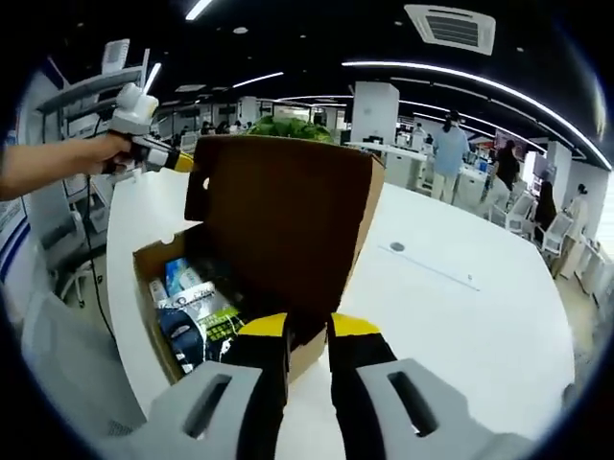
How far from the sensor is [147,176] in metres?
1.045

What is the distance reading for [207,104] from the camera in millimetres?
5162

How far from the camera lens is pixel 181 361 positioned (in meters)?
0.137

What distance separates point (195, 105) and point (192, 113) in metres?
0.279

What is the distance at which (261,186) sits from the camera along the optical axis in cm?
24.2

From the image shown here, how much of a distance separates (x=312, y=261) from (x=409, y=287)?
25.5 cm

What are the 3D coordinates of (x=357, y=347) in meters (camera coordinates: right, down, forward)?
(0.020, 0.050, 0.071)

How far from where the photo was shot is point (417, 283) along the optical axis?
360 millimetres

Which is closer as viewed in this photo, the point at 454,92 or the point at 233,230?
the point at 233,230

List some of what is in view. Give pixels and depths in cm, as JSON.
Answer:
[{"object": "open box", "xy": [153, 259], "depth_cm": 27.8}, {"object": "lid", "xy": [283, 225], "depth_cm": 22.9}]

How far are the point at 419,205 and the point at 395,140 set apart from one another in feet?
16.907

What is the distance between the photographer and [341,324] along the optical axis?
91mm

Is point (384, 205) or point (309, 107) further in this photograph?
point (309, 107)

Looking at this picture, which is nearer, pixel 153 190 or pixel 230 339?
pixel 230 339

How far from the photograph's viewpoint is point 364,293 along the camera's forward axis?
338mm

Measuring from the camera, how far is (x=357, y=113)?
5020 millimetres

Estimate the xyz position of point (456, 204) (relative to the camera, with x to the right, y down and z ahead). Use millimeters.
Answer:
(2089, -311, 2291)

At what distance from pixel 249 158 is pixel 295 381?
293mm
